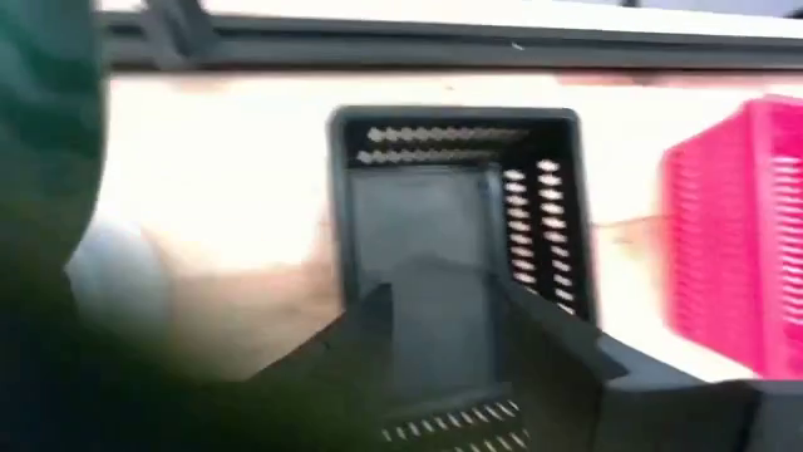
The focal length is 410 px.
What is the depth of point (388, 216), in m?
0.214
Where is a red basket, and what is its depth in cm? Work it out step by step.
Location: (734, 168)
Edge pixels: (732, 116), (732, 358)
Size in the image = 358 - 116 = 242 px
Real size ≈ 14.0 cm
Distance from the camera = focal length · real size / size in the image = 410 · 14.0 / 242 = 23.7 cm
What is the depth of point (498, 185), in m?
0.227
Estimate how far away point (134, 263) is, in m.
0.184
